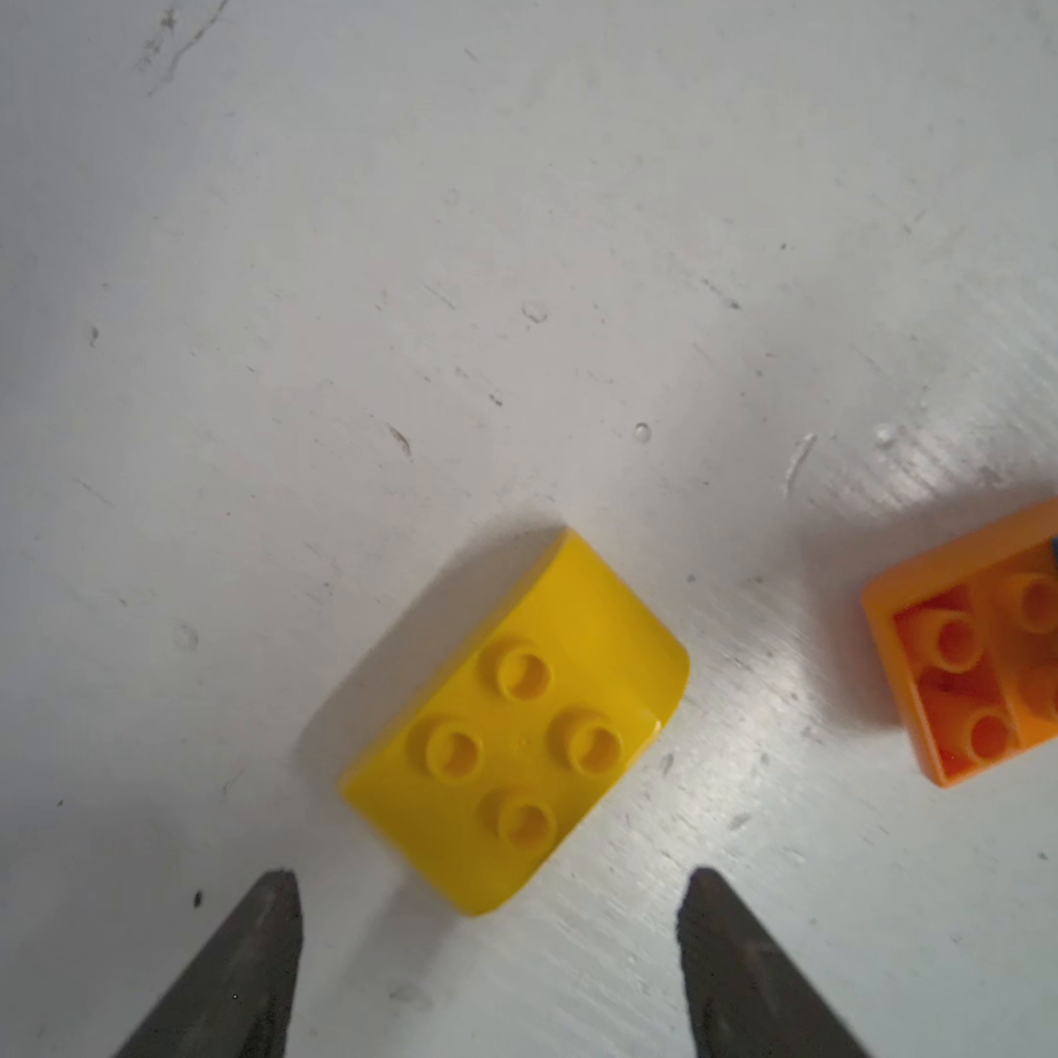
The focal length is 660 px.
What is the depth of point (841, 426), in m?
0.129
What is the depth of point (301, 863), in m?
0.125
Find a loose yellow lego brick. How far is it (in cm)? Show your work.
Position in the image: (520, 728)
Edge pixels: (406, 859), (641, 602)
Apparent size = sqrt((641 - 406)**2 + (859 - 602)**2) = 348 px
Real size ~ 5.6 cm
Depth = focal length * real size / apparent size = 660 * 5.6 / 348 = 10.6 cm
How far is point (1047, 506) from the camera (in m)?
0.128
